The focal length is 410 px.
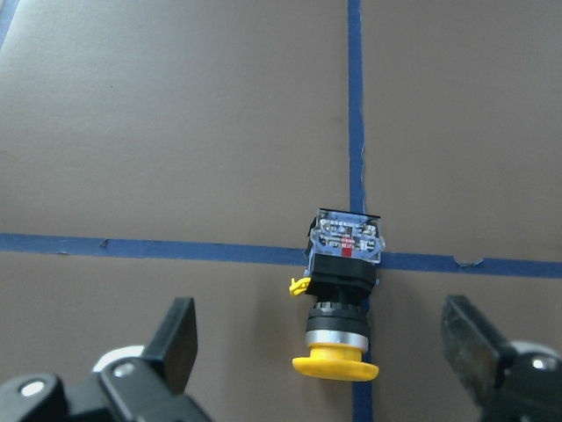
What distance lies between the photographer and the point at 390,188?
0.246 metres

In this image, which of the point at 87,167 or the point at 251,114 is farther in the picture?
the point at 251,114

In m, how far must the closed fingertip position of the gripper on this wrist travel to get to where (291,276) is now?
0.064

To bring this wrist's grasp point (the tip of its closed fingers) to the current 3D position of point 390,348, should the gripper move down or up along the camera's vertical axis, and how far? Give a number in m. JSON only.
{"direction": "down", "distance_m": 0.033}

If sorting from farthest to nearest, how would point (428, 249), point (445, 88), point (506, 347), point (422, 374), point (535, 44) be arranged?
point (535, 44), point (445, 88), point (428, 249), point (422, 374), point (506, 347)

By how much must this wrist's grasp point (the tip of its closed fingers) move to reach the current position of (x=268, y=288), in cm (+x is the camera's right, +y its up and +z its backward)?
(-2.2, -0.3, -6.0)

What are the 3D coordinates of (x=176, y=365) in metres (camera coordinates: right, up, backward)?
(-0.033, -0.046, -0.121)

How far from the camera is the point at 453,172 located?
0.253 meters

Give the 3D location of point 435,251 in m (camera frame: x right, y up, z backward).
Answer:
(0.084, -0.023, -0.233)

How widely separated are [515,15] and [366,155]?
0.176 m

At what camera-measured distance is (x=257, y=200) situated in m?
0.238

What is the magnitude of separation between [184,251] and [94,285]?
0.049m

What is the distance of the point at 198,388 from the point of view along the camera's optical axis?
0.650ft

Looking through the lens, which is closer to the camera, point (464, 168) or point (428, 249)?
point (428, 249)

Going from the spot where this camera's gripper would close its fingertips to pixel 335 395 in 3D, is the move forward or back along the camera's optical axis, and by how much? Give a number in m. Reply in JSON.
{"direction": "forward", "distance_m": 0.042}

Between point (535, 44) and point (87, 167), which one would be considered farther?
point (535, 44)

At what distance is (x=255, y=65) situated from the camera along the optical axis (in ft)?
0.900

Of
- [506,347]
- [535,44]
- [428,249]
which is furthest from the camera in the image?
[535,44]

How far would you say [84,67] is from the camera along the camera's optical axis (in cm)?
26.6

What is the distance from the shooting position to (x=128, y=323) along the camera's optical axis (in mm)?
207

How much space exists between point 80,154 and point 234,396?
0.162 meters

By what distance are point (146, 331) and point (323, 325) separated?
0.090 meters

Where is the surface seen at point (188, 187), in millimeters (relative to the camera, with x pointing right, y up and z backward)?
(-58, 13, -238)

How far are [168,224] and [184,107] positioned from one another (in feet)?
0.257

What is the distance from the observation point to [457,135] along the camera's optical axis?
0.863ft

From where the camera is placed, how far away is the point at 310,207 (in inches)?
9.36

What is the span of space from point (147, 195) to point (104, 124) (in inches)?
2.23
